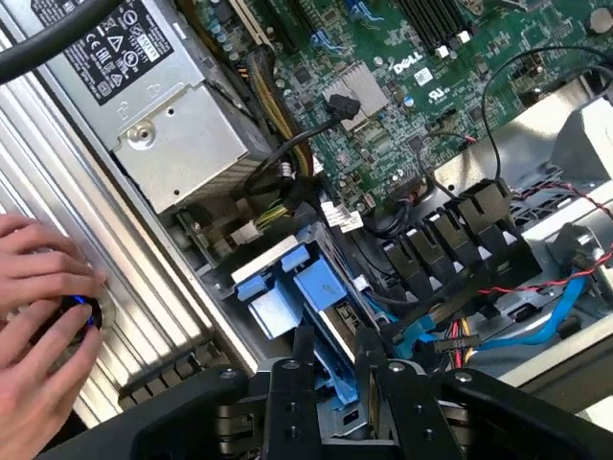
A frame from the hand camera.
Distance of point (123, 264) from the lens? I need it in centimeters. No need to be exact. 40cm
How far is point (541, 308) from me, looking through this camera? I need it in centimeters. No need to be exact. 26cm
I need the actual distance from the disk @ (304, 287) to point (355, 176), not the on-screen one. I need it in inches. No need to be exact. 6in
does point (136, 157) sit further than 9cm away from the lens Yep
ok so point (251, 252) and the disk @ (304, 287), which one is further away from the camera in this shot Point (251, 252)
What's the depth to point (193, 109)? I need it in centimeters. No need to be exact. 20cm
